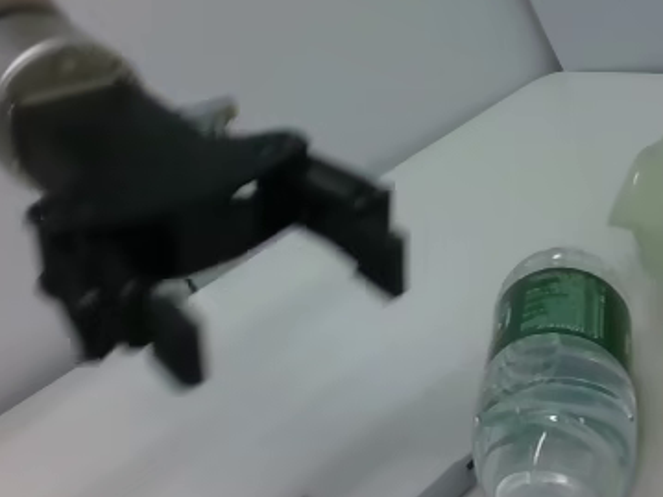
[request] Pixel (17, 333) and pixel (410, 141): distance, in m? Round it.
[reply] Just about 0.34 m.
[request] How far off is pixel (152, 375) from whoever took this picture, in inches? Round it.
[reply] I'd estimate 30 in.
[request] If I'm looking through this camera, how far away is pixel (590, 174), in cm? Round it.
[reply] 70 cm, roughly.
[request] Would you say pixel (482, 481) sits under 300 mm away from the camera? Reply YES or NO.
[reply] NO
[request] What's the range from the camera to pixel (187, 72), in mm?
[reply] I'd say 868 mm.
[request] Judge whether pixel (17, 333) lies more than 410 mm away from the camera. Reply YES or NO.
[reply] YES
